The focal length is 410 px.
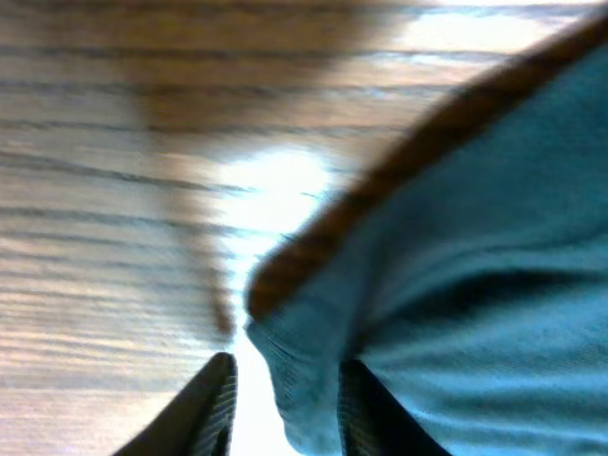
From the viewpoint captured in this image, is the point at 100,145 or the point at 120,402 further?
the point at 120,402

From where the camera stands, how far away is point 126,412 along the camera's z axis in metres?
0.12

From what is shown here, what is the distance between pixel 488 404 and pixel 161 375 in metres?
0.09

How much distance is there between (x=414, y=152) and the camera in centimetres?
6.1

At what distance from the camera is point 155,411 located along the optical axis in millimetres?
122

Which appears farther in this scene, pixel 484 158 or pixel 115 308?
pixel 115 308

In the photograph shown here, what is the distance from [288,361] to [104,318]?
0.142 ft

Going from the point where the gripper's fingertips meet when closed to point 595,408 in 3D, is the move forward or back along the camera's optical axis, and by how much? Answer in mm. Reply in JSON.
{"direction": "forward", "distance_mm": 20}

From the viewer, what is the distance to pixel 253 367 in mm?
105

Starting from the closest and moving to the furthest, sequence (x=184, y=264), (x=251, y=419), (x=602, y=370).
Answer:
1. (x=184, y=264)
2. (x=602, y=370)
3. (x=251, y=419)

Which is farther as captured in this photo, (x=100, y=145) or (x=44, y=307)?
(x=44, y=307)

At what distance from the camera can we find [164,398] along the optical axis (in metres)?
0.12

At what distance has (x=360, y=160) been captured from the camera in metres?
0.06

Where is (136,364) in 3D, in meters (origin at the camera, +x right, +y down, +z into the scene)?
(-0.042, 0.034, 0.102)

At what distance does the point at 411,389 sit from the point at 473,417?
0.090 ft

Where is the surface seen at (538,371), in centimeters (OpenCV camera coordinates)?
(5.6, 3.4, 9.9)

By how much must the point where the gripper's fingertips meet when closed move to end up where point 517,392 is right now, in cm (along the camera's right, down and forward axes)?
(6.0, 0.9, 1.4)

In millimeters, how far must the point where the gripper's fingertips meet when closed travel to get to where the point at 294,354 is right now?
5

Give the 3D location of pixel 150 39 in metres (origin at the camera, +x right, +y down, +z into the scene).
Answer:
(-0.018, -0.022, 0.048)

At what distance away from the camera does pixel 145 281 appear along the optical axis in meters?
0.08

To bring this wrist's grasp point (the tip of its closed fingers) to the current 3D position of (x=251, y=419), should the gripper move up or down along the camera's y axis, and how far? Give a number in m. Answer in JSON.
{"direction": "down", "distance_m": 0.027}

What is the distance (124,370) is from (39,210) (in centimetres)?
5.5

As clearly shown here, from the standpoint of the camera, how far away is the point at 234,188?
0.06m

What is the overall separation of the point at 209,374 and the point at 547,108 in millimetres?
72

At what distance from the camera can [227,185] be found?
0.06 m

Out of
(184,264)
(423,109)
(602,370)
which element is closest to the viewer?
(423,109)
